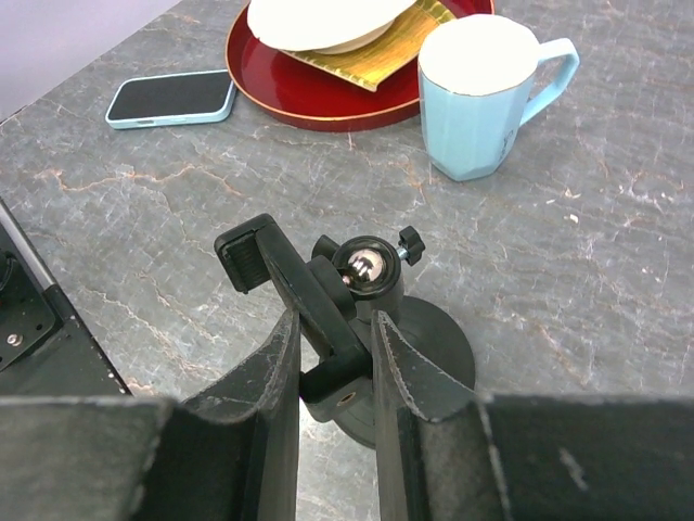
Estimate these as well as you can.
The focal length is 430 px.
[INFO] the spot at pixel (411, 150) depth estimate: 40.8 centimeters
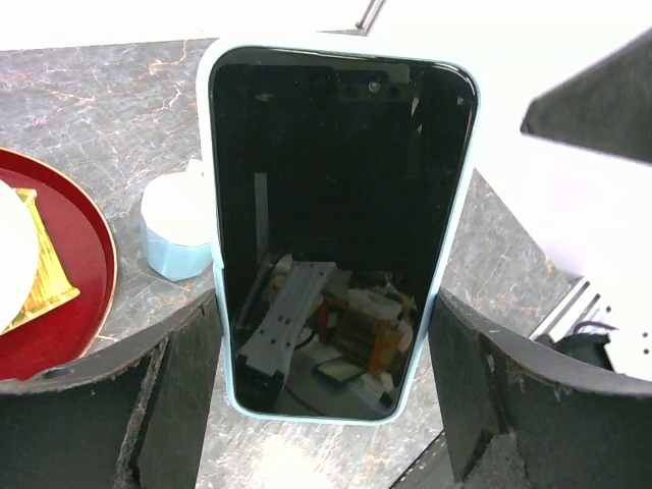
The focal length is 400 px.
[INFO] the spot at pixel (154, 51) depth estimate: 60.8 centimeters
